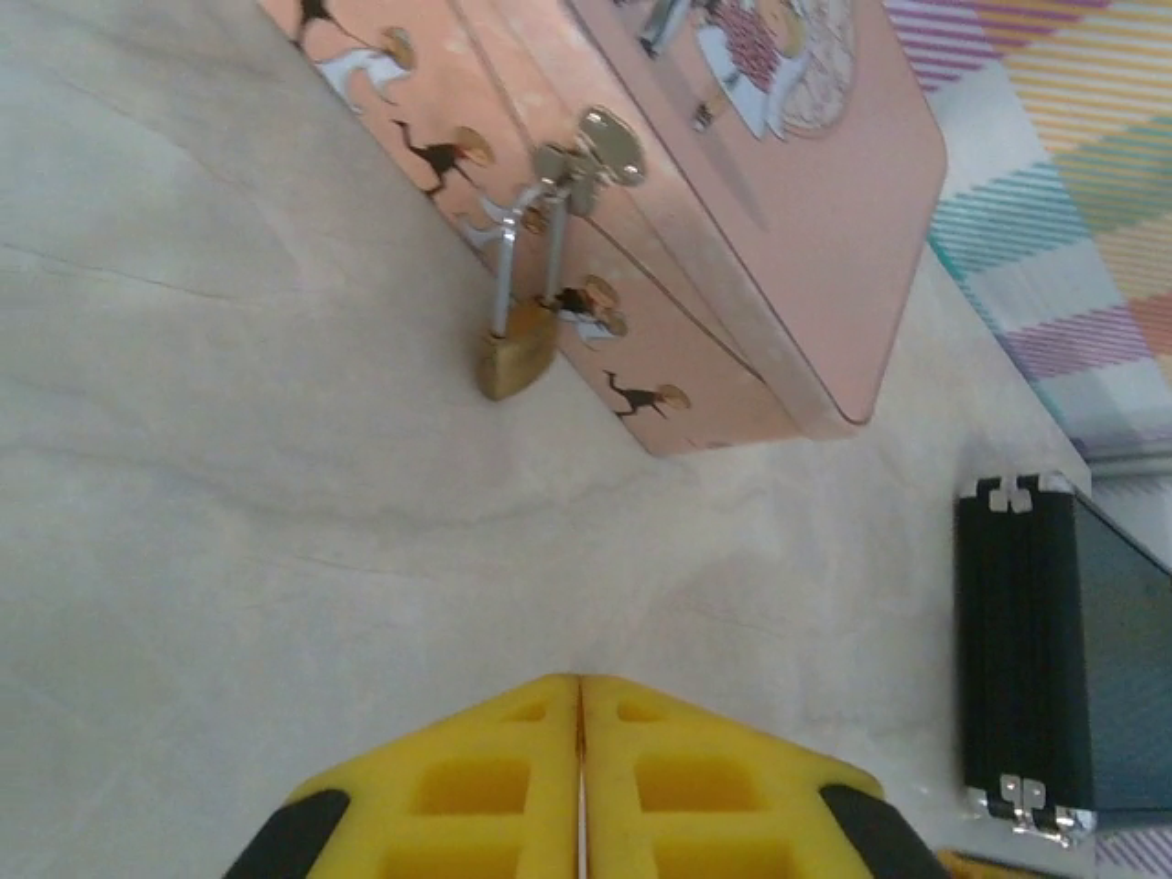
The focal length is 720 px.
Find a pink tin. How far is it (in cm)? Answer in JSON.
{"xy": [735, 293], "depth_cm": 20.1}
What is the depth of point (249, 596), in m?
0.181
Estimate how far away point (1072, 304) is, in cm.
57.3
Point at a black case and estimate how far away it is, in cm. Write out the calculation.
Pixel: (1064, 603)
Edges: (1063, 477), (1063, 841)
Size in pixels = 841 − 477 = 364 px
Physical size ≈ 20.5 cm
Depth = focal length × physical size ÷ size in pixels = 720 × 20.5 ÷ 364 = 40.5 cm
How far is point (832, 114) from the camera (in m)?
0.244
